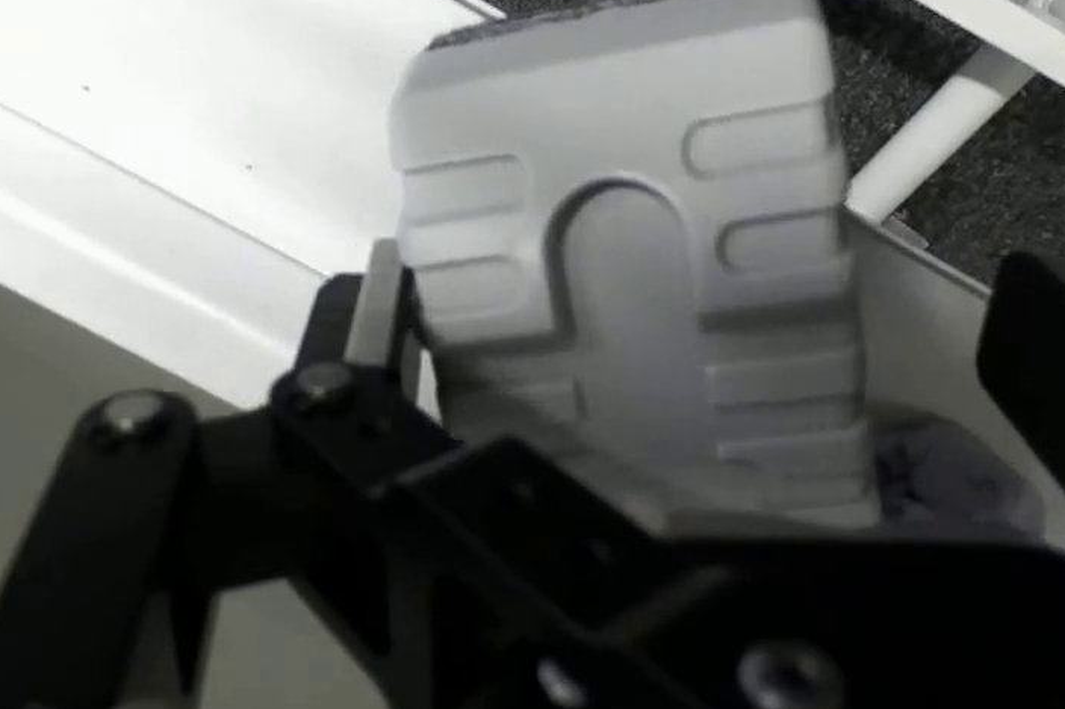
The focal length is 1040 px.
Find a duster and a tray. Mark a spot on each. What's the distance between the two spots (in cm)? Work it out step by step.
Duster: at (628, 124), depth: about 14.2 cm
Tray: at (161, 41), depth: about 19.3 cm
Gap in the image plane: about 8.2 cm
Depth gap = 19.3 - 14.2 = 5.1 cm
Total distance = sqrt(gap in the image plane^2 + depth gap^2) = sqrt(8.2^2 + 5.1^2) = 9.7 cm
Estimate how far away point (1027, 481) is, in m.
0.200
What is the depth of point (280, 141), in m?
0.199
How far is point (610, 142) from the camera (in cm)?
14.2
